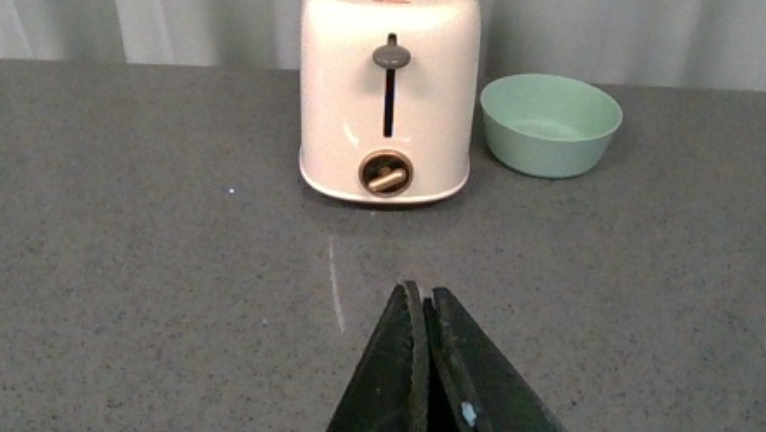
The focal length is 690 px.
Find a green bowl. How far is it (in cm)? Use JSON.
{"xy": [550, 124], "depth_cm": 65.4}
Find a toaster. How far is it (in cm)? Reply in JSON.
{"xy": [387, 49], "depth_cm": 43.8}
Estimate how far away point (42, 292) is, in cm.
45.5
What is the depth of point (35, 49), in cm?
75.2
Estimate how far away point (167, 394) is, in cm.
38.6
